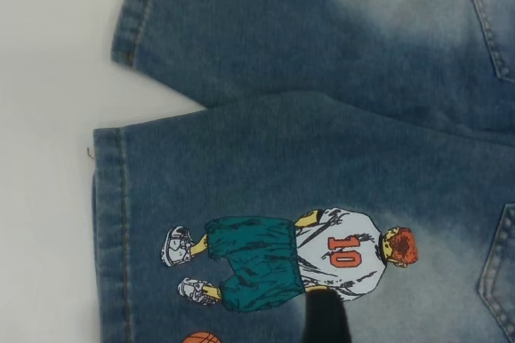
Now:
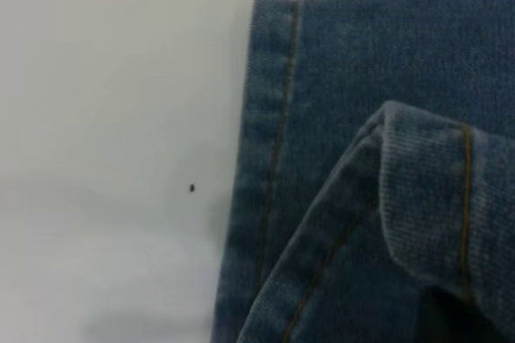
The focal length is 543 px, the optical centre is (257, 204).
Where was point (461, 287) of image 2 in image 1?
moved
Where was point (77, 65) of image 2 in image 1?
out of view
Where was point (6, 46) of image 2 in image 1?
out of view
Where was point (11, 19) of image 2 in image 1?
out of view
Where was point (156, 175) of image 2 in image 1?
out of view
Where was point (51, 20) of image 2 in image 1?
out of view
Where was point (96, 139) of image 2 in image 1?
out of view
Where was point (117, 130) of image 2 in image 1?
out of view
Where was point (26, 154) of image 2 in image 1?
out of view
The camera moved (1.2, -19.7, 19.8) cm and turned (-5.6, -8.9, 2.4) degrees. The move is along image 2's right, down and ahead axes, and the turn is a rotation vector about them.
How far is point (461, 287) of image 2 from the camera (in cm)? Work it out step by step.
Same point in image 1: it moved, so can't triangulate
Depth ≈ 11.0 cm
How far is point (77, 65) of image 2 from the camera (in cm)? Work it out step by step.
Same point in image 1: out of view, so can't triangulate
Depth ≈ 19.7 cm
